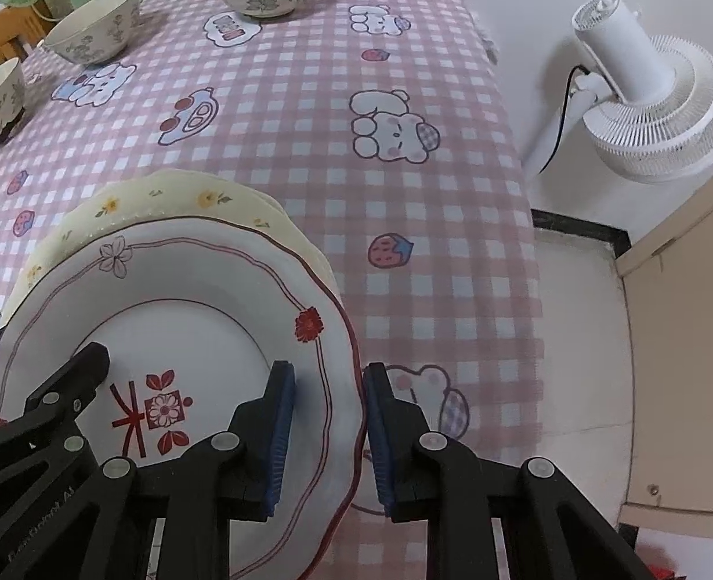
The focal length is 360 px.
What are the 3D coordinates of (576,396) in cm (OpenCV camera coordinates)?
(66.3, 31.8, 89.1)

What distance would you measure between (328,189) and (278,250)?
0.100 m

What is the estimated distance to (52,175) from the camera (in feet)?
0.715

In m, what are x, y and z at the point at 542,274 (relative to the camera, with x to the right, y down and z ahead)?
(0.585, -0.044, 1.014)

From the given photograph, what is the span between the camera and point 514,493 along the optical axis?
2.60 inches

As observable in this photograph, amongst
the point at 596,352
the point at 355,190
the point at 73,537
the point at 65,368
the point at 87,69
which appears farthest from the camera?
the point at 596,352

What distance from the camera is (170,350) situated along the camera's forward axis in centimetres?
13.2

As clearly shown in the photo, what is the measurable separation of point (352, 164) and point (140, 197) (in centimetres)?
13.2

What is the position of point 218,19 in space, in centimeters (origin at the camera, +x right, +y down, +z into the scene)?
(-15.1, -31.2, 30.1)

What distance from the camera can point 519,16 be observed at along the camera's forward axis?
429 millimetres

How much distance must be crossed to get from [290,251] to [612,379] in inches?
46.75

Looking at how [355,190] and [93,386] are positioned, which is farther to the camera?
[355,190]

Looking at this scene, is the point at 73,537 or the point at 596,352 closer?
the point at 73,537

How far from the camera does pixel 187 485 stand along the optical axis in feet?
0.194

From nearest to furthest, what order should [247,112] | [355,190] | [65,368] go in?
[65,368] → [355,190] → [247,112]

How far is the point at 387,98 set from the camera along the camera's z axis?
249mm

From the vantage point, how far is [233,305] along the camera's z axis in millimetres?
132

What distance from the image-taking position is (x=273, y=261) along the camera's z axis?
0.128 meters

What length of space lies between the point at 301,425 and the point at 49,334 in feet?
0.408

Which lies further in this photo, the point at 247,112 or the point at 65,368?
the point at 247,112

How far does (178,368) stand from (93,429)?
52mm

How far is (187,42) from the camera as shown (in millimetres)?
279

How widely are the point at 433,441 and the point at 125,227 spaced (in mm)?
148
